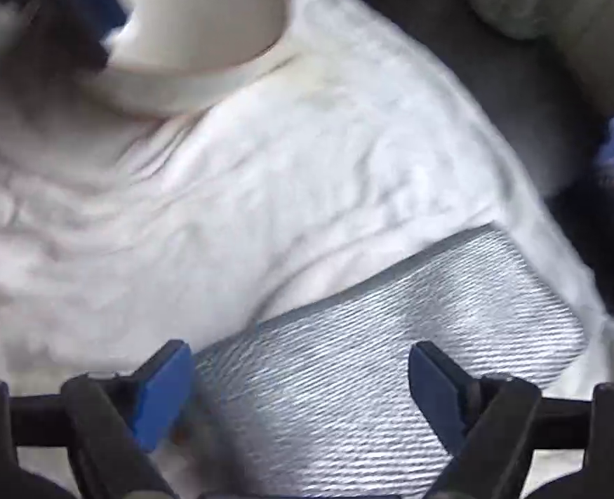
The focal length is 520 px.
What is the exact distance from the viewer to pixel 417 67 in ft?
1.07

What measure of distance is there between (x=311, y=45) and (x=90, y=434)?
281mm

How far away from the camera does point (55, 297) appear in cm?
19.1

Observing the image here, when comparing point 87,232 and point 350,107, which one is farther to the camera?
point 350,107

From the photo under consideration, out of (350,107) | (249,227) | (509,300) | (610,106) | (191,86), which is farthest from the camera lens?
(610,106)

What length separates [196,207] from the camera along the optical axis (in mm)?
228

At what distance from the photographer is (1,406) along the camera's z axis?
0.241 feet

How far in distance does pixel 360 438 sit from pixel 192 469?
67mm

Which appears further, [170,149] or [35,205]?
[170,149]

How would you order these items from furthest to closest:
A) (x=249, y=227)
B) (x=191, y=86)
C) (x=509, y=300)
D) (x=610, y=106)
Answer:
(x=610, y=106), (x=509, y=300), (x=249, y=227), (x=191, y=86)

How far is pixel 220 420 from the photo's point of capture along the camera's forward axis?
7.27 inches

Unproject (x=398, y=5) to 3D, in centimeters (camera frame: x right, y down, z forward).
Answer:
(7.0, -18.4, 36.2)

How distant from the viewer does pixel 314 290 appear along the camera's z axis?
0.23 metres

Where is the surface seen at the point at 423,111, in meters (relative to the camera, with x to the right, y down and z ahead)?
(0.072, -0.084, 0.308)

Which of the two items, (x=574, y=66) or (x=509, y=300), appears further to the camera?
(x=574, y=66)

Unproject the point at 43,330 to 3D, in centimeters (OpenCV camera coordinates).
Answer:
(-10.2, 3.2, 18.3)

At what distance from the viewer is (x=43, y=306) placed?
0.615 ft

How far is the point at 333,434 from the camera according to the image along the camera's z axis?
0.20 meters

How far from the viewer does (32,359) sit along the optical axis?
0.18 metres

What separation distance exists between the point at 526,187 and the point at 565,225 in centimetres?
3.9

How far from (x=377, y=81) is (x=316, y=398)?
0.648 feet

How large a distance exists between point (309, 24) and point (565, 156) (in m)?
0.20

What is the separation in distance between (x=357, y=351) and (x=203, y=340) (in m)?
0.06
